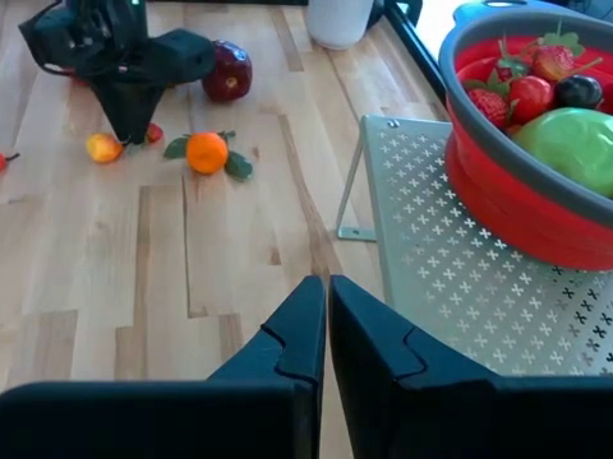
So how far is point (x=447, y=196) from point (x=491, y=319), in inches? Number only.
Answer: 3.5
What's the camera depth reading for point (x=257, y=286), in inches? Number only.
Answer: 14.6
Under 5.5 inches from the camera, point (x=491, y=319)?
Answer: no
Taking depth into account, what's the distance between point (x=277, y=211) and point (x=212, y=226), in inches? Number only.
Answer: 2.7
